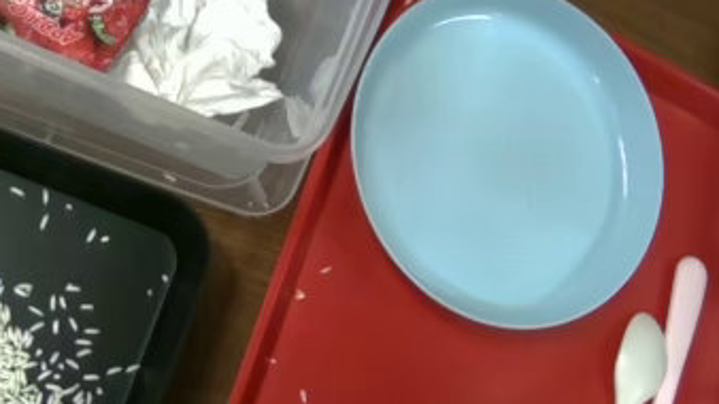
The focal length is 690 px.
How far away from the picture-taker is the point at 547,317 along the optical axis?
0.369 metres

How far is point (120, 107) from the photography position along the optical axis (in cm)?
24.4

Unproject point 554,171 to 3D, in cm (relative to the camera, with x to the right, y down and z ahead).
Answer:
(10.8, -1.6, 39.9)

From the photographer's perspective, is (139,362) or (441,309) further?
(441,309)

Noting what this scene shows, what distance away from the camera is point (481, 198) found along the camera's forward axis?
1.246 feet

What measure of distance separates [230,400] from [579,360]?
0.647 ft

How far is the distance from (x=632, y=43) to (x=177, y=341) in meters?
0.310

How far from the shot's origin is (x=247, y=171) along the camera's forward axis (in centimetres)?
31.9

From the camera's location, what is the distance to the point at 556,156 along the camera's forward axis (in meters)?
0.401

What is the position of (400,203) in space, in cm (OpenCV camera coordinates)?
(2.0, 0.1, 36.2)

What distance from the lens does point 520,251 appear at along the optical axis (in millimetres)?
382

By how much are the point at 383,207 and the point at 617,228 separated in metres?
0.139

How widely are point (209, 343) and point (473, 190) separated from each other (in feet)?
0.531

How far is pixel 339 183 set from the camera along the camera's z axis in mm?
353

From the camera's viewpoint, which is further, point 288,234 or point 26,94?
point 288,234

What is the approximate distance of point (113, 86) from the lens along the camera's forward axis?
9.01 inches

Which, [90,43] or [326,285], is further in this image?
[326,285]

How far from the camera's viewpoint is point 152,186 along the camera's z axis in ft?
0.948

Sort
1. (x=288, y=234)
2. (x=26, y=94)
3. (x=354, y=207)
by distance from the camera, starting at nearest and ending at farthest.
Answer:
1. (x=26, y=94)
2. (x=288, y=234)
3. (x=354, y=207)

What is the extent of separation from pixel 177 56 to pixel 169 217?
0.246 ft

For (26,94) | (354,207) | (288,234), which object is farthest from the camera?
(354,207)

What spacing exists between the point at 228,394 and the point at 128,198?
102 mm

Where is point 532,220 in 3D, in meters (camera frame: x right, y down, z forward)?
(0.094, 0.011, 0.389)
